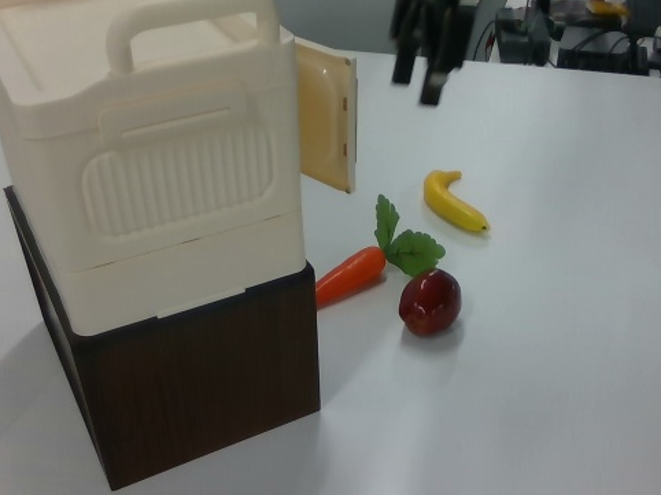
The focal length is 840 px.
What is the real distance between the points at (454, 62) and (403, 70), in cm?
10.8
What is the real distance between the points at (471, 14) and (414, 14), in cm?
8.4
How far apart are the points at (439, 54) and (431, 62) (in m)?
0.019
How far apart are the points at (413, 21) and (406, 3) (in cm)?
3.6
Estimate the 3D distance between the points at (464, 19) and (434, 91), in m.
0.079
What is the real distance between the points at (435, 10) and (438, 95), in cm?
8.4
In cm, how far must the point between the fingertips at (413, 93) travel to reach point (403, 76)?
3.8
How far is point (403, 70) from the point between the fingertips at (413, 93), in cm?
4.0
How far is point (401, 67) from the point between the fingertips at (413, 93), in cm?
4.1
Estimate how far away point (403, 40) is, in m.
0.915
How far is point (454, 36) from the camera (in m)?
0.820
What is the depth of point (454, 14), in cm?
81.0
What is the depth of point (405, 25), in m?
0.897
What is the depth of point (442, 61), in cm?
82.9
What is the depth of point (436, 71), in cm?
85.1
